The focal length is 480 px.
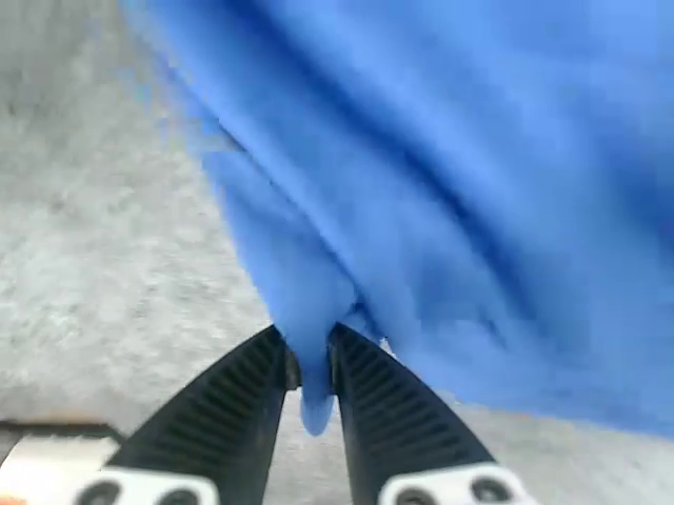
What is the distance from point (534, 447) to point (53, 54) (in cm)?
27.1

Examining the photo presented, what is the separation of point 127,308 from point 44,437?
0.112m

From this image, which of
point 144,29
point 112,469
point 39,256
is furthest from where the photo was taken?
point 39,256

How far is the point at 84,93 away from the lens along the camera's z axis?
0.167 metres

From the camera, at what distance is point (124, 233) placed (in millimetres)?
193

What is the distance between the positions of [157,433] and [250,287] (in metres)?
0.119

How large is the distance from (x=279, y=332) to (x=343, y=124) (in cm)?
7.1

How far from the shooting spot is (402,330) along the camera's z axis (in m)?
0.178

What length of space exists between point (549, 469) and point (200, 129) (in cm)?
24.1

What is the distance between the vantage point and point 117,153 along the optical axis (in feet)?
0.580

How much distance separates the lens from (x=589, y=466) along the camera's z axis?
25.1cm

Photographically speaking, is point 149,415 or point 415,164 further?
point 149,415

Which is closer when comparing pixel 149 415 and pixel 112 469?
pixel 112 469

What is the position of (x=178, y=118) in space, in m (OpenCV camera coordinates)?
(-0.054, -0.046, 0.169)

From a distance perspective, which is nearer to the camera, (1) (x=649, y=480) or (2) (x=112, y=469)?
(2) (x=112, y=469)

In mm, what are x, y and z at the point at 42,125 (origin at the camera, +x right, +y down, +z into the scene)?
(-104, -44, 172)

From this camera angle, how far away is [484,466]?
0.080m

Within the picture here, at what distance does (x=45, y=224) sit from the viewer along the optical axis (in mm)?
192

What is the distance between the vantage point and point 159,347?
8.70 inches

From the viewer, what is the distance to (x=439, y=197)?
0.163 metres

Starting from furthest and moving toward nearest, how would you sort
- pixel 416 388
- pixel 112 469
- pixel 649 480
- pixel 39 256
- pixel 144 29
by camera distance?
pixel 649 480
pixel 39 256
pixel 144 29
pixel 416 388
pixel 112 469

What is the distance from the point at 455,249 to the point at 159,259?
0.119m

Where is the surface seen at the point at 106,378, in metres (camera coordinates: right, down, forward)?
(-0.108, 0.062, 0.231)
